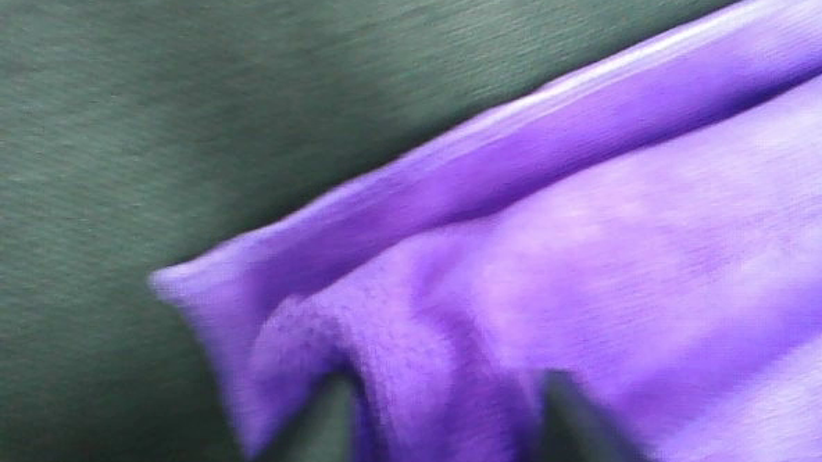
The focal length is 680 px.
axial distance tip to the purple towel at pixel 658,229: 3 centimetres
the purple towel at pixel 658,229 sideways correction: right by 5 centimetres
